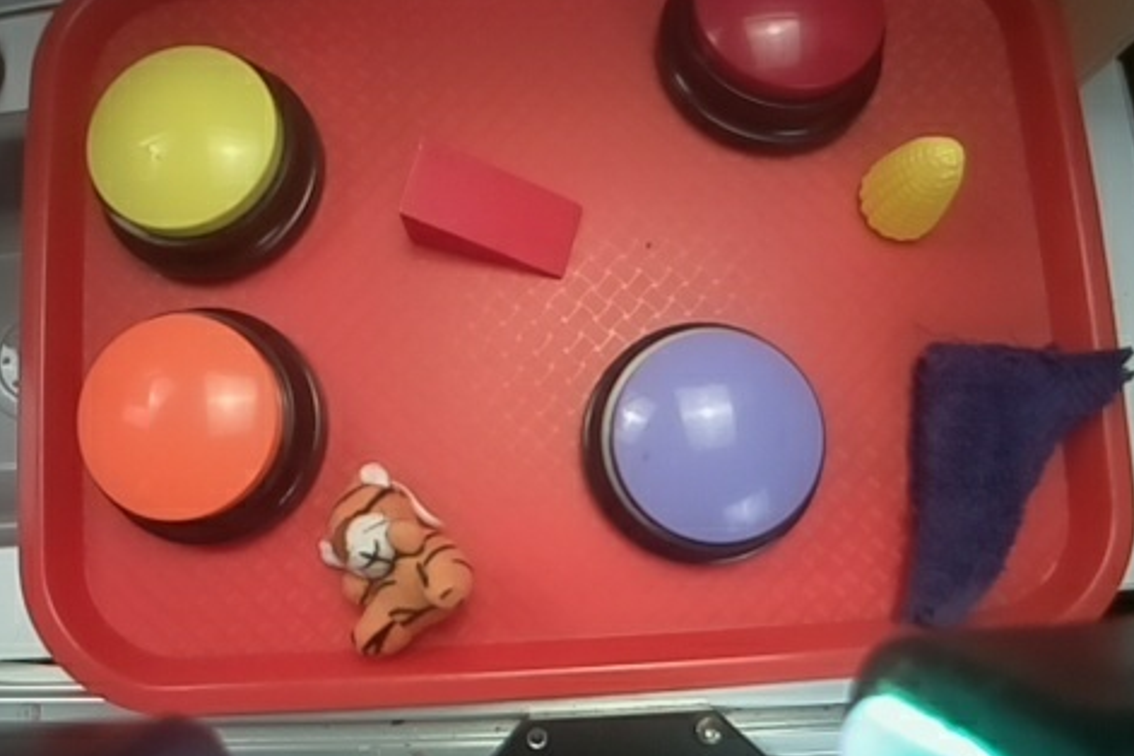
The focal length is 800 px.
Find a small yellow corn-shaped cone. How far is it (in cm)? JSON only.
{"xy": [911, 186], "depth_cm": 27.6}
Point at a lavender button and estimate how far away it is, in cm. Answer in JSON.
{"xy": [711, 436], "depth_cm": 26.6}
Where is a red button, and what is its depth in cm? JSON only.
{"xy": [783, 18], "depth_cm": 27.1}
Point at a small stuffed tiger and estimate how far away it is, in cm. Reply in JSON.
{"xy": [396, 564], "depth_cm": 26.8}
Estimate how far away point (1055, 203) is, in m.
0.30
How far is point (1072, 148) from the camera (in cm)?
29.2
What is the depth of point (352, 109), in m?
0.31
